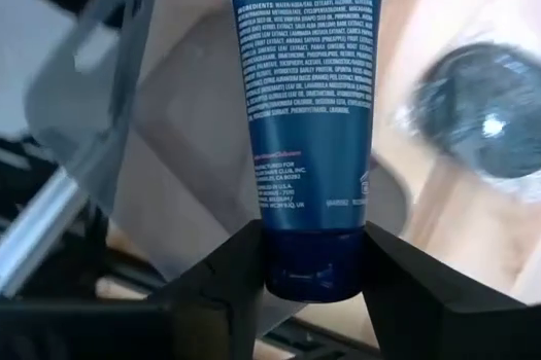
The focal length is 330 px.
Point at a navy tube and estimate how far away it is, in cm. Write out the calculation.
Position in the image: (308, 134)
Endpoints: (251, 146), (370, 146)
Span in pixels = 370 - 251 = 119 px
True span: about 3.1 cm
Distance from the camera = focal length * true span / span in pixels = 330 * 3.1 / 119 = 8.6 cm
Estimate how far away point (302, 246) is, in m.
0.09
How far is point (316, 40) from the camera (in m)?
0.08
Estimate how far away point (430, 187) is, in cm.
23.8
